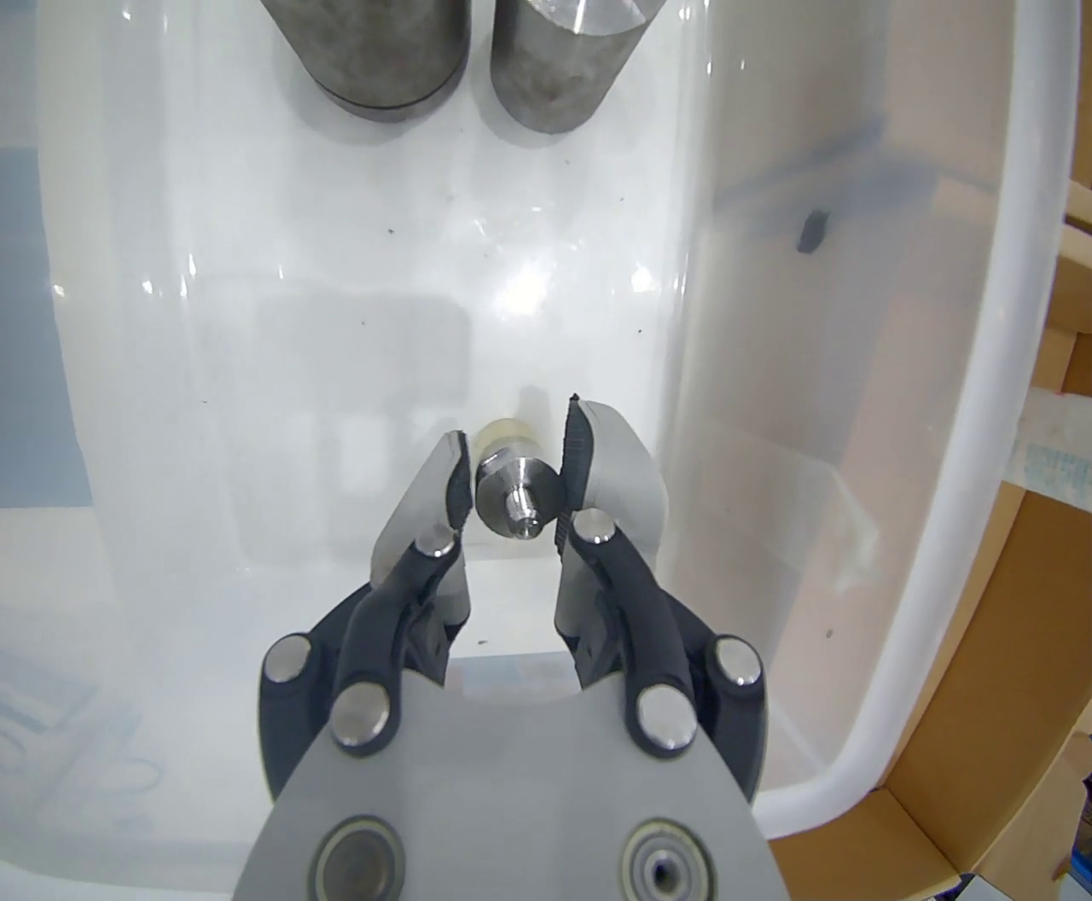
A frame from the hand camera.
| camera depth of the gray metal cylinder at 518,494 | 108 mm |
